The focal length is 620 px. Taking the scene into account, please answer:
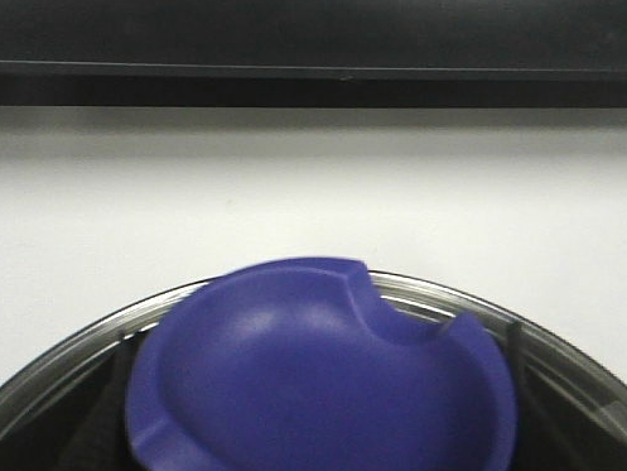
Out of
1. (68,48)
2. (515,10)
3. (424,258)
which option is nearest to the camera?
(68,48)

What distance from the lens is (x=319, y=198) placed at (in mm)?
425

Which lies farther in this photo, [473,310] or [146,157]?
[146,157]

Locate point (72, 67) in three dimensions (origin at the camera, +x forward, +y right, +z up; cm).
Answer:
(30.3, -11.8, 8.2)

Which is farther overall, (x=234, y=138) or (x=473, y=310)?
(x=234, y=138)

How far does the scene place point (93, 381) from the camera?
9.0 centimetres

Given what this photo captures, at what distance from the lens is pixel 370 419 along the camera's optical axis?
10.2 centimetres

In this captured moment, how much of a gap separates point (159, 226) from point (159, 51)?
0.13 metres

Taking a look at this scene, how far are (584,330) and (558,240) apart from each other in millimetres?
83

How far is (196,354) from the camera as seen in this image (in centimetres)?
10.7

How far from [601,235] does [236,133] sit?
0.929 feet

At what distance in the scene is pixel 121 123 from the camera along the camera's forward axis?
1.253 ft

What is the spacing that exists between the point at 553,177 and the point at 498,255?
0.225ft

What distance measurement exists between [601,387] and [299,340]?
0.302 ft

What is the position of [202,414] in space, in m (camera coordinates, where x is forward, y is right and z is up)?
(0.100, -0.017, -0.028)

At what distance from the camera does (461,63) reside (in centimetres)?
34.5

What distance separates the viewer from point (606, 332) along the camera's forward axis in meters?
0.50

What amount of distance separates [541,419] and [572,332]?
0.45 meters

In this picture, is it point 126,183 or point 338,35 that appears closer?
point 338,35

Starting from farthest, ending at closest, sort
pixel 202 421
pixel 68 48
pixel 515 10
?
pixel 515 10
pixel 68 48
pixel 202 421

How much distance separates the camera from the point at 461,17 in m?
0.35

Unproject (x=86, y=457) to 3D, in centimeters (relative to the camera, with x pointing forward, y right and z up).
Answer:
(7.8, -2.7, -2.7)

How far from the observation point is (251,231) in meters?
0.42
